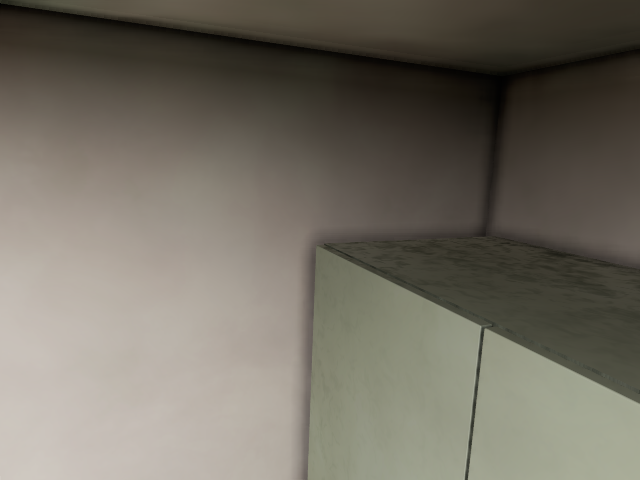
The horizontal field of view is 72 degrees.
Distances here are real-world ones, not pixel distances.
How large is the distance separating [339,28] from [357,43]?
0.096 m

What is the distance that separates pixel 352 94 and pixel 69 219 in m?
0.579

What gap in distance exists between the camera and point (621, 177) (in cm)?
80.4

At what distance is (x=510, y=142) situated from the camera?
1.034 meters

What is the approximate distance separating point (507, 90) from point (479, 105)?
0.074m

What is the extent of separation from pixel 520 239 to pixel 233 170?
664mm

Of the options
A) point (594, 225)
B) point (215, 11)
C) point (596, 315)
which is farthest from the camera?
point (594, 225)

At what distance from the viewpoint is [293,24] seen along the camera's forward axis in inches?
27.81

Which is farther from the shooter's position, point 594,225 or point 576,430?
point 594,225

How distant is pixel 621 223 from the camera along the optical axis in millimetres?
807

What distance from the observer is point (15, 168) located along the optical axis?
70.3cm

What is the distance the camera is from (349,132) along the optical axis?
91.9cm

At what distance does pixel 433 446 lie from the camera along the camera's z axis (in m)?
0.564

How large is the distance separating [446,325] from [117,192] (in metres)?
0.586

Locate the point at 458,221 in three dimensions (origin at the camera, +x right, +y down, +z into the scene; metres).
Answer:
(0.337, -0.045, 1.074)

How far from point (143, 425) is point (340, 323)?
1.435 ft

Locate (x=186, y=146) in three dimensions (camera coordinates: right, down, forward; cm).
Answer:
(-24.1, -16.9, 79.8)

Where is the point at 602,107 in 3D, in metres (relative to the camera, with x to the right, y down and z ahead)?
(0.532, -0.250, 0.831)

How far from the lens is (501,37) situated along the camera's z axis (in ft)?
2.406

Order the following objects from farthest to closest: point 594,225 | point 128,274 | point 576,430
point 594,225, point 128,274, point 576,430

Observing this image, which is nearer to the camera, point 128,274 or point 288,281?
point 128,274

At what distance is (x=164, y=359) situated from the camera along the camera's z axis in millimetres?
852

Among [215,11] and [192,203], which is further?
[192,203]
